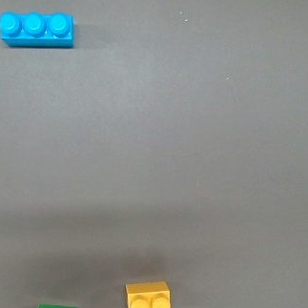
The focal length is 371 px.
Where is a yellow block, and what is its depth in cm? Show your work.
Pixel: (147, 297)
Edges: (126, 301), (170, 297)
Size in the image = √((170 − 126)² + (301 − 297)²) = 44 px
True size ≈ 6.4 cm
Distance = focal length × true size ÷ size in the image = 371 × 6.4 ÷ 44 = 54.0 cm
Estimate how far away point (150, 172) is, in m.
0.552
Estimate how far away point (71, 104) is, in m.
0.534
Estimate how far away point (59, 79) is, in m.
0.528
